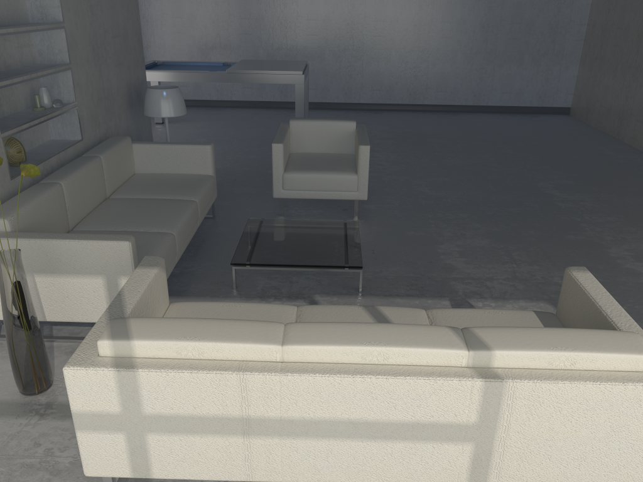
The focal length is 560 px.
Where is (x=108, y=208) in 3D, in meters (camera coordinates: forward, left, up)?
(3.52, 1.34, 0.21)

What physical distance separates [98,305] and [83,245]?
312 mm

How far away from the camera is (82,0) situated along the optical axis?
150 inches

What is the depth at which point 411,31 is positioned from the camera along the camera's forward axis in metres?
8.28

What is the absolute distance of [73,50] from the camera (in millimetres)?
3691

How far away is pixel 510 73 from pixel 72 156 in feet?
22.6

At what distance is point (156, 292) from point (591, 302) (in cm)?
171

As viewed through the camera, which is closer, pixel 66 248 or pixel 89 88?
pixel 66 248

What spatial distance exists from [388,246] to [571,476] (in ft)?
7.62

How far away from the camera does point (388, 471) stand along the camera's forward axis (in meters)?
1.79

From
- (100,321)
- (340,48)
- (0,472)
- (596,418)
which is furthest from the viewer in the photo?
(340,48)

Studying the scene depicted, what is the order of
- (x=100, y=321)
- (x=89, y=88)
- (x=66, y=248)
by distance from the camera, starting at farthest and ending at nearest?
(x=89, y=88) > (x=66, y=248) > (x=100, y=321)

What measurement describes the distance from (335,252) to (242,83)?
19.5 feet

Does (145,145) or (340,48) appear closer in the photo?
(145,145)

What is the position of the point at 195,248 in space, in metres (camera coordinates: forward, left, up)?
(3.88, 0.88, -0.05)

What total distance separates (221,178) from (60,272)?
2.89m

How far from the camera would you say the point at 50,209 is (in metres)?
2.96

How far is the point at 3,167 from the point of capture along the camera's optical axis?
2940 millimetres

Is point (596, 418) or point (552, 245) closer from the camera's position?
point (596, 418)

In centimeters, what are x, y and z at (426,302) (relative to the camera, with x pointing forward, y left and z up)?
(324, -61, -36)

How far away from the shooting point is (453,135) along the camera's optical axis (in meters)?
7.25

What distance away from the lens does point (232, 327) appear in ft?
5.78

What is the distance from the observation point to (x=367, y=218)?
14.7 ft
